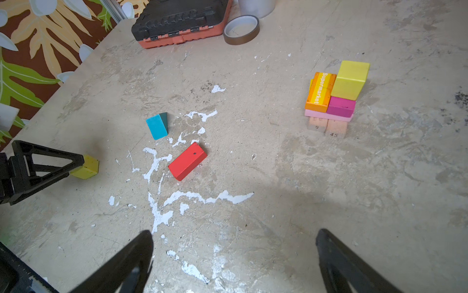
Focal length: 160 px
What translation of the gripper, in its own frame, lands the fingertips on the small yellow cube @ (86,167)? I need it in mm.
Left: 270 millimetres / down: 82 millimetres / forward: 195 millimetres.
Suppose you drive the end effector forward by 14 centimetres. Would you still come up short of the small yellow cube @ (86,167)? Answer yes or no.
Yes.
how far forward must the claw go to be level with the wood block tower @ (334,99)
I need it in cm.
15.7 centimetres.
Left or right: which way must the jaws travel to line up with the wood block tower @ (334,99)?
Right.
